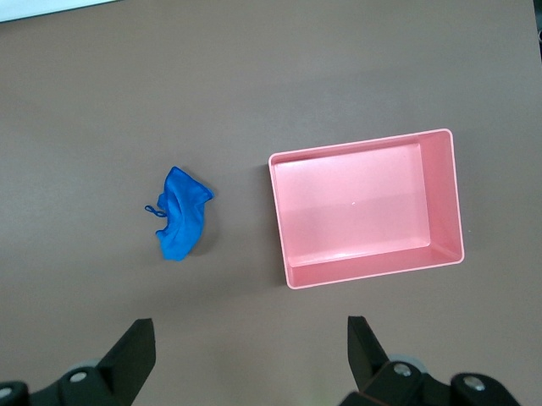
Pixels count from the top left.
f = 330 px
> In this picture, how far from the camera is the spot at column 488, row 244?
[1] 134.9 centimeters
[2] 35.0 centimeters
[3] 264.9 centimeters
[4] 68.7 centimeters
4
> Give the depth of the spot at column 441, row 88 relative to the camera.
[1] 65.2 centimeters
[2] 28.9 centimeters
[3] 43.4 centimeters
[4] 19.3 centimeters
1
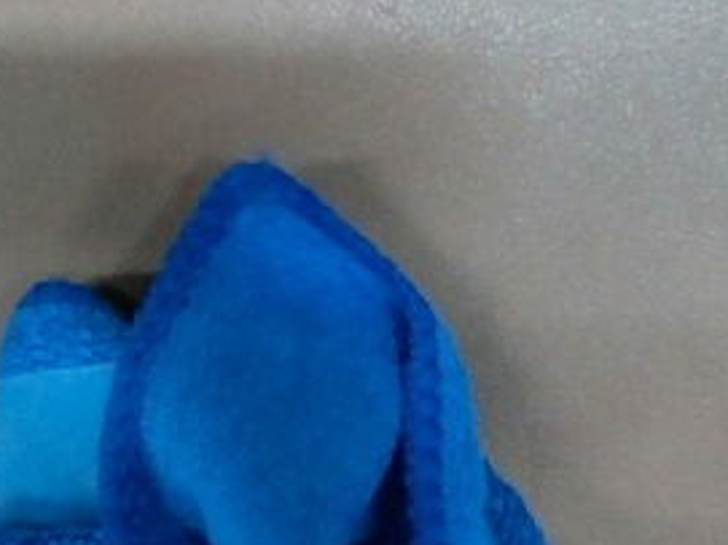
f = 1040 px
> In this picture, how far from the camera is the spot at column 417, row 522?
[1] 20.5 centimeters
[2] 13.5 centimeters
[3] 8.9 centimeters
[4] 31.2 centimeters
2
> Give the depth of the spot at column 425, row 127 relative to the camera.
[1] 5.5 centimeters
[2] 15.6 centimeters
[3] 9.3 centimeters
2
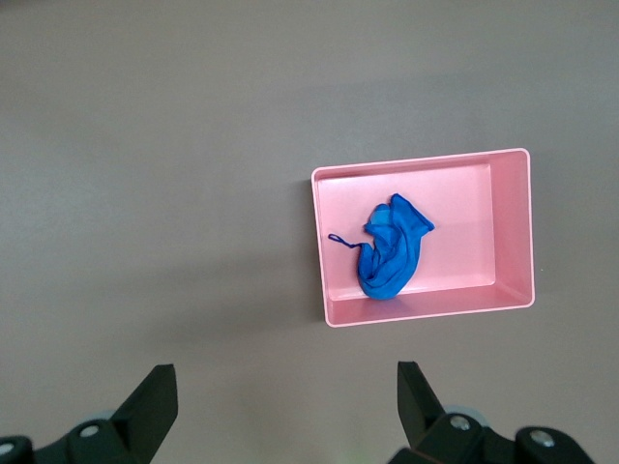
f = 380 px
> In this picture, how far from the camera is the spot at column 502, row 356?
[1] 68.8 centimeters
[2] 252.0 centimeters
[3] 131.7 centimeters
1
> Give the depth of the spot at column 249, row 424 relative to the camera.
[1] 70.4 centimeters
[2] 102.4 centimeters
1
